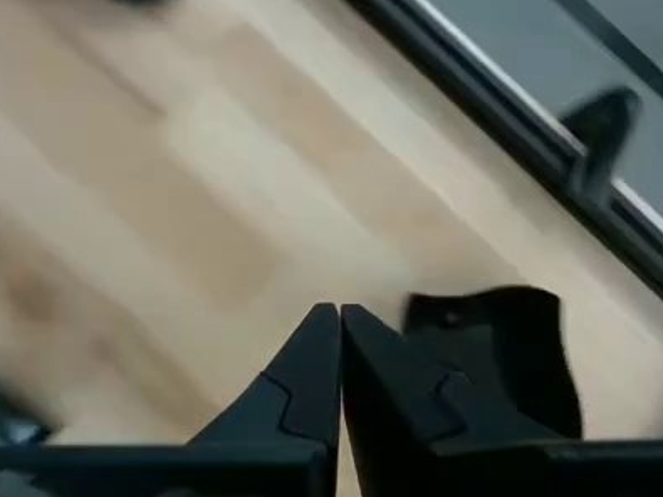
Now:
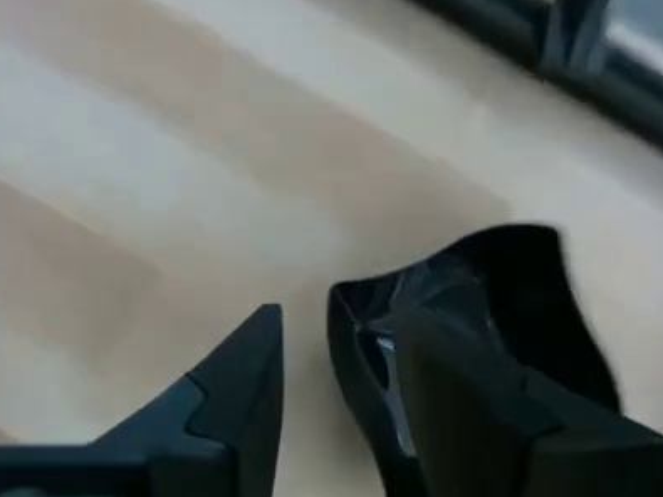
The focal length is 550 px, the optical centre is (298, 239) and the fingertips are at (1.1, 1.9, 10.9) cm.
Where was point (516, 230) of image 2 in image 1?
[530, 292]
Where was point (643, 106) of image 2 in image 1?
[631, 240]
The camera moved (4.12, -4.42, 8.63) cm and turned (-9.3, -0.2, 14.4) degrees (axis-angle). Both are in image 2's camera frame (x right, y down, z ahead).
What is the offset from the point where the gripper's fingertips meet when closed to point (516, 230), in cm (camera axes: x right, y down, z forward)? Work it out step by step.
Same point in image 1: (530, 292)
Lens distortion: small
Corrected for the turn = (530, 292) rotated by (9.3, 0.2, -14.4) degrees = (528, 143)
Disparity in y = 143 - 230 = -87 px
Pixels from centre = 143 - 239 = -96 px
Depth = (focal length * move down - pixels from centre * move ahead) / disparity = (550 * (-4.42) - (-96) * 8.63) / (-87) = (-2431 - (-828.48)) / (-87) = -1602.52 / (-87) = 18.4 cm
Right of the camera = (x - centre x) * depth / focal length = (516 - 298) * 18.4 / 550 = 7.3 cm
Down from the camera = (y - centre y) * depth / focal length = (230 - 239) * 18.4 / 550 = -0.3 cm
Offset = (right, down, depth) - fingertips = (7.3, -0.3, 18.4) - (1.1, 1.9, 10.9) = (6.2, -2.2, 7.5) cm
Between the fingers? no
